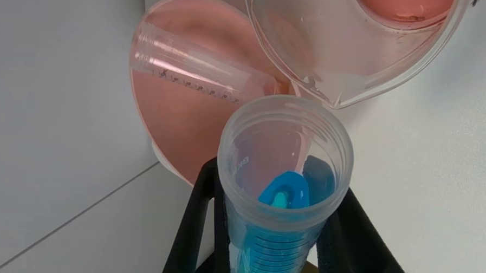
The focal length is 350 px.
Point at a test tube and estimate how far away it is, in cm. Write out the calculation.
Position in the image: (169, 57)
Edge pixels: (197, 90), (211, 51)
Apparent span = sqrt((211 - 197)^2 + (90 - 51)^2) = 41 px
True span: about 2.8 cm
Distance from the camera = focal length * true span / apparent span = 350 * 2.8 / 41 = 23.9 cm
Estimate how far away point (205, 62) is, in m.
0.239
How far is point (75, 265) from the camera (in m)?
0.422
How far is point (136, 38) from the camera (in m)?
0.229
